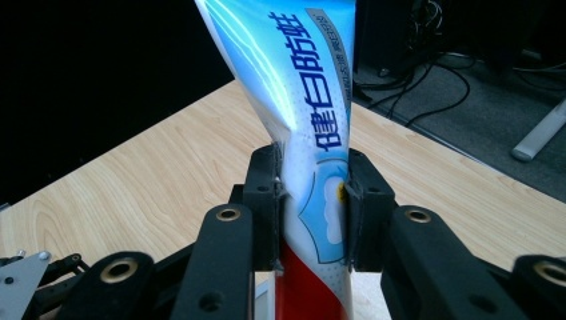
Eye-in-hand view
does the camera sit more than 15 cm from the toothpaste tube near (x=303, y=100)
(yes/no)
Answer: No.
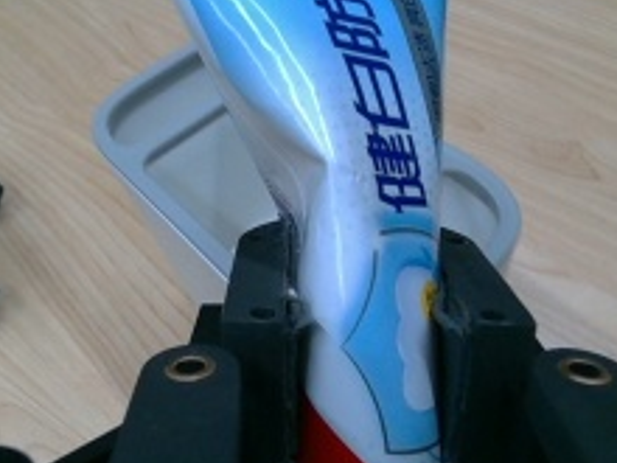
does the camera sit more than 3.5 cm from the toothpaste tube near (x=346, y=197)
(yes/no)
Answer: Yes.
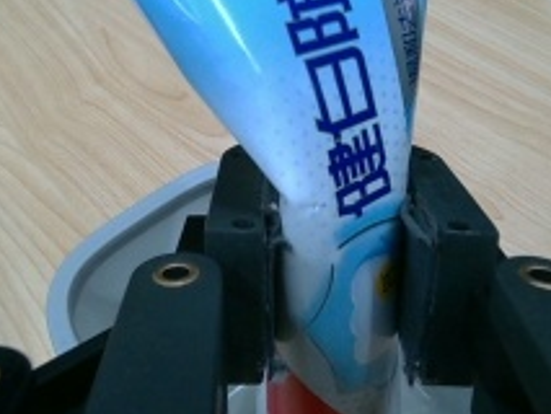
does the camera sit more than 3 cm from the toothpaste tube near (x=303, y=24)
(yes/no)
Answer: Yes.
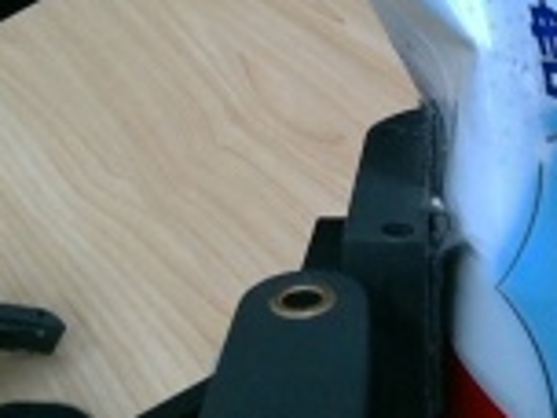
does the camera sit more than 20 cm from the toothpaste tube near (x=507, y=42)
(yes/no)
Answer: No.
